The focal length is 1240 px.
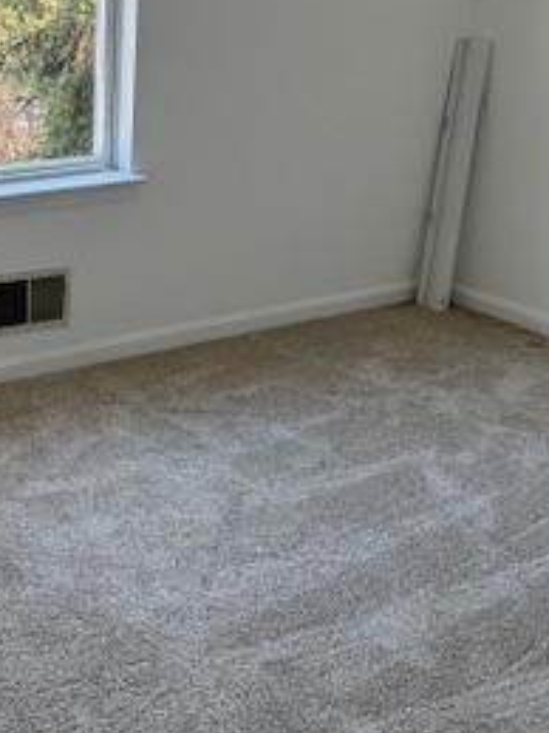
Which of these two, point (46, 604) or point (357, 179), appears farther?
point (357, 179)

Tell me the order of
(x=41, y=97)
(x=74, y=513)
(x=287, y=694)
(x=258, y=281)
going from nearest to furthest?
(x=287, y=694), (x=74, y=513), (x=41, y=97), (x=258, y=281)

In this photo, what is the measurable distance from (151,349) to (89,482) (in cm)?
82

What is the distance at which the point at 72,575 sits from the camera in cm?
235

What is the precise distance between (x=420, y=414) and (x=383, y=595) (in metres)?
0.89

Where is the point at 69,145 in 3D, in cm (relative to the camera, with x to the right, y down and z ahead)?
(-54, -58, 324)

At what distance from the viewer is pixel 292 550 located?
2533 millimetres

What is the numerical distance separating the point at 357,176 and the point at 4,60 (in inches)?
48.1

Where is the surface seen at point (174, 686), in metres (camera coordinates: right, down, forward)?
(-0.17, 0.53, 2.07)

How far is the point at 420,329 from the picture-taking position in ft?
12.6

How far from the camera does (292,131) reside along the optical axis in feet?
11.8

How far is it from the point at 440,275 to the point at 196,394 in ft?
3.71

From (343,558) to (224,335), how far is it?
1258 mm

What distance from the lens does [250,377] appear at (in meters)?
3.37

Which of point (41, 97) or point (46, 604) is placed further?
point (41, 97)

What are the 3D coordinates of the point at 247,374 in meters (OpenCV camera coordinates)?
(-0.08, 0.02, 3.39)

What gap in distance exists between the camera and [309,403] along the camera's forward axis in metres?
3.24

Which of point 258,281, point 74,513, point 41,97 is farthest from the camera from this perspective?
point 258,281

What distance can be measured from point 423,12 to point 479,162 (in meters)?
0.50

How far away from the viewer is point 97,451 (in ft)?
9.43

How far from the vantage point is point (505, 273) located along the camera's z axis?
3.98 m

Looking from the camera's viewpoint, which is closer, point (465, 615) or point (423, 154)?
point (465, 615)

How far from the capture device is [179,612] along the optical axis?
2.28 meters
